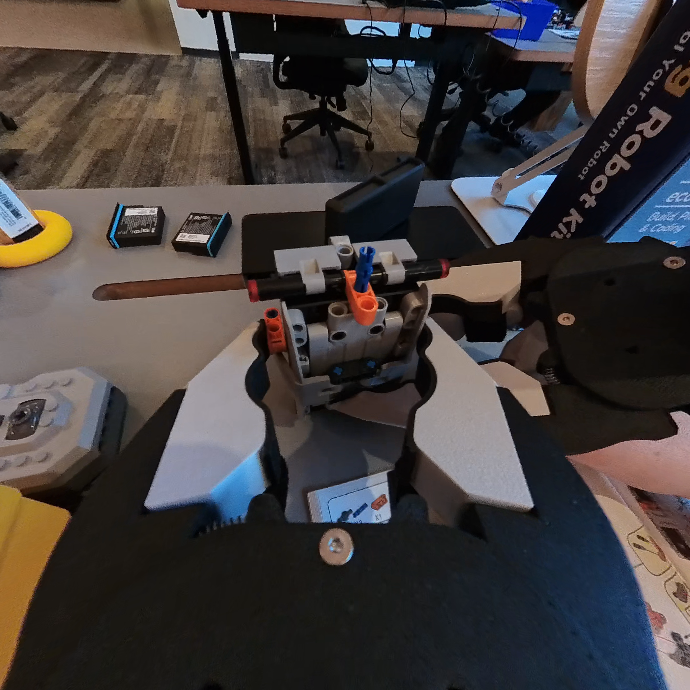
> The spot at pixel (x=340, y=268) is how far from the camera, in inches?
approximately 4.5 inches
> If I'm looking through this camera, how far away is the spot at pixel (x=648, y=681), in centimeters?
approximately 4.0 centimeters
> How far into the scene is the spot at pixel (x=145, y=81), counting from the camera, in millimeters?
approximately 2527 millimeters
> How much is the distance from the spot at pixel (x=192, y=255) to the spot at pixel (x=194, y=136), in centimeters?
approximately 237.2 centimeters
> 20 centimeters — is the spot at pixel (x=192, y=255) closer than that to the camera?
no
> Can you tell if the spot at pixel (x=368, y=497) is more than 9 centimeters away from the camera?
yes
